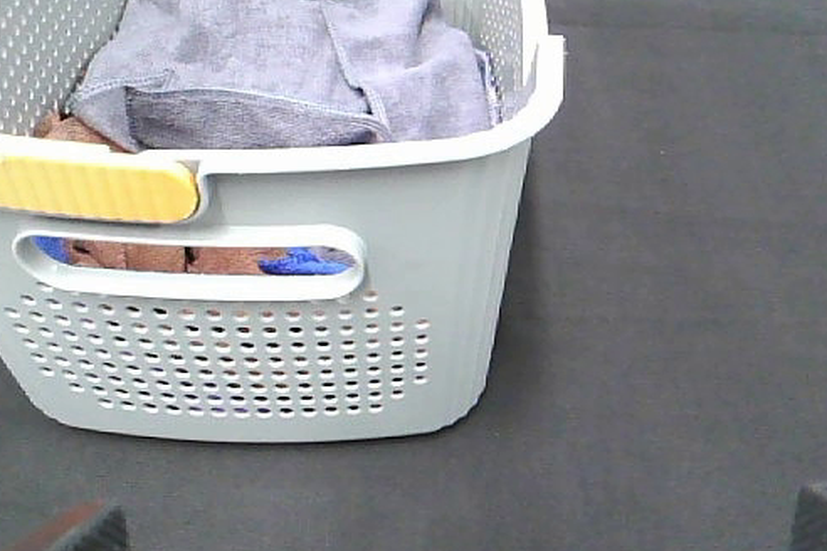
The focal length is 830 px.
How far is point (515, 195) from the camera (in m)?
0.31
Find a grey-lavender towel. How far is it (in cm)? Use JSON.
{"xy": [274, 59], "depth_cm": 51.4}
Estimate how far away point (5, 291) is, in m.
0.32
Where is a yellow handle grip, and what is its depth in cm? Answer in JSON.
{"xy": [54, 178], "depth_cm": 25.9}
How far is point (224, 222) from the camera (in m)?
0.28
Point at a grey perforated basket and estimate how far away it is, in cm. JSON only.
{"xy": [256, 331], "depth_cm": 33.2}
